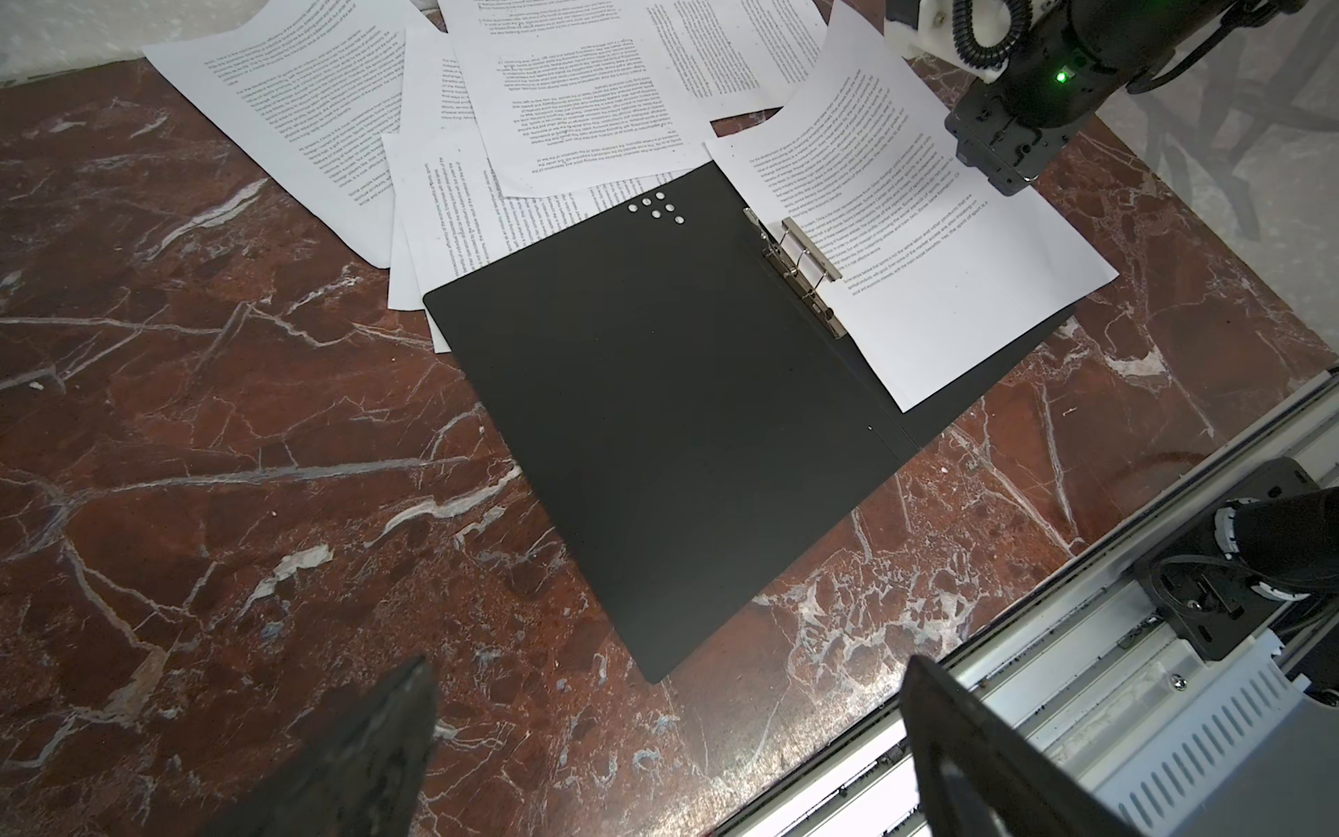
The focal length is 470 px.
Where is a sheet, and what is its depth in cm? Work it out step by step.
Pixel: (588, 114)
Opposite edges: (472, 104), (670, 63)
Span in pixels = √((670 − 472)² + (104 − 63)²) = 202 px
Physical span ≈ 20.3 cm
Depth = focal length × physical span ÷ span in pixels = 470 × 20.3 ÷ 202 = 47.2 cm
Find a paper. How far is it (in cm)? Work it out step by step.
Pixel: (959, 263)
Opposite edges: (780, 111), (1010, 341)
Span in pixels = √((1010 − 780)² + (341 − 111)²) = 325 px
Physical span ≈ 30.4 cm
Depth = focal length × physical span ÷ span in pixels = 470 × 30.4 ÷ 325 = 44.0 cm
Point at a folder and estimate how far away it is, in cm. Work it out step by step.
Pixel: (699, 420)
Opposite edges: (606, 210), (862, 500)
Span in pixels = √((862 − 606)² + (500 − 210)²) = 387 px
Physical span ≈ 30.4 cm
Depth = focal length × physical span ÷ span in pixels = 470 × 30.4 ÷ 387 = 36.9 cm
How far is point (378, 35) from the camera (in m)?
0.449
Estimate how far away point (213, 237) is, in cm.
35.8
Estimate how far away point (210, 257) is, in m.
0.352
